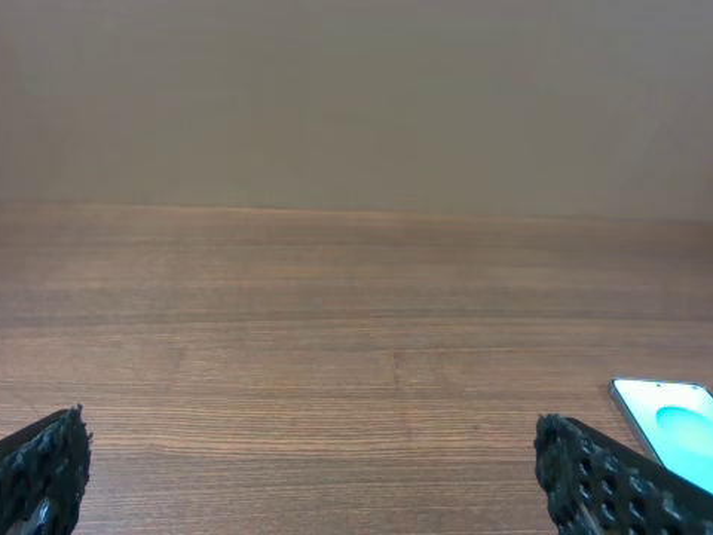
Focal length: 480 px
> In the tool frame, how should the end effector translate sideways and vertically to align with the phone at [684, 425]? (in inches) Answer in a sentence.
The gripper should go 9.6 in right and 6.5 in down.
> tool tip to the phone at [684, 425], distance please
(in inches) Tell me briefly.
Estimated at 13.5 in.
